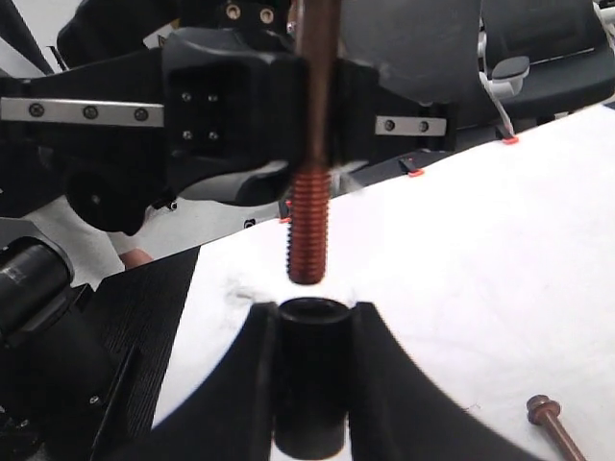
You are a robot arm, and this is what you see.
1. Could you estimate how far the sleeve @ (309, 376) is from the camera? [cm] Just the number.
10.6
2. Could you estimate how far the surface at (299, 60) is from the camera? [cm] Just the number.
11.3
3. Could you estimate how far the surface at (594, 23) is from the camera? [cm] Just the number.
162.3
